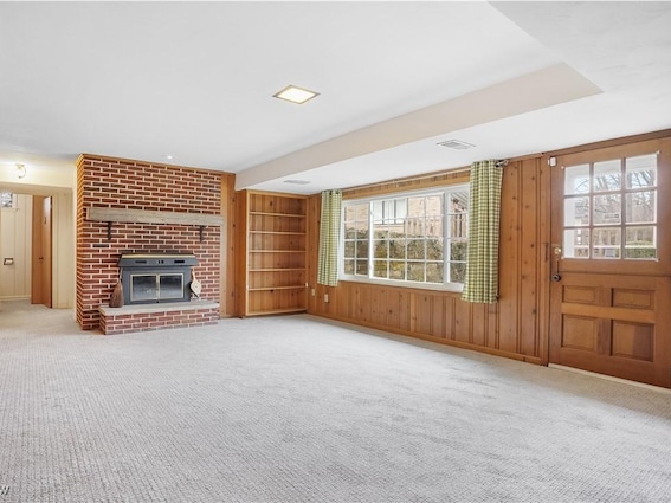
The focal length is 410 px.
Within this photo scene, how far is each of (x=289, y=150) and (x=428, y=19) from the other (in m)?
3.29

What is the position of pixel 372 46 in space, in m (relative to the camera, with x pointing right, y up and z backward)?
(0.23, 1.30, -2.62)

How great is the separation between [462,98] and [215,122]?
238 centimetres

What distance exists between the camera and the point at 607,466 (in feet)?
7.45

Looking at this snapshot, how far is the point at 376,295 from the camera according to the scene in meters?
6.22

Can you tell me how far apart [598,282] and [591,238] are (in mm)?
421

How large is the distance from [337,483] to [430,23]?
8.21ft

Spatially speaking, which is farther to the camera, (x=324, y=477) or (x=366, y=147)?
(x=366, y=147)

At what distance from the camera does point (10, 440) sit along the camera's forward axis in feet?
7.59

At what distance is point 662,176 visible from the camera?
11.7ft

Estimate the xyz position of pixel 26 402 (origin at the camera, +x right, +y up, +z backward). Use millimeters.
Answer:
(-2223, -1090, -2887)

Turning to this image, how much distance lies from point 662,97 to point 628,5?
55.3 inches

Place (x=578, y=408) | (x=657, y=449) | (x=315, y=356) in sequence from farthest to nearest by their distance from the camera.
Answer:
1. (x=315, y=356)
2. (x=578, y=408)
3. (x=657, y=449)

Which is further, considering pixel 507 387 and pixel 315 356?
pixel 315 356

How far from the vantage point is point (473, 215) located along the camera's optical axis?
190 inches

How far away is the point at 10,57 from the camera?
2.75 meters

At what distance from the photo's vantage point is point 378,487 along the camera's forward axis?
1980mm

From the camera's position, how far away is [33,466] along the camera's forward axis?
2.05 m

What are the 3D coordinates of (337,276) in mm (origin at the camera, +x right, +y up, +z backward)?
(33, -413, -6825)

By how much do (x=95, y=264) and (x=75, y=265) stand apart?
3.64 feet

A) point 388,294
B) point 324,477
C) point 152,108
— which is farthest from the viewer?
point 388,294

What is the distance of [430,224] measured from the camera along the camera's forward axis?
5.59m

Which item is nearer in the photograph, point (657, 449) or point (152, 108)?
point (657, 449)
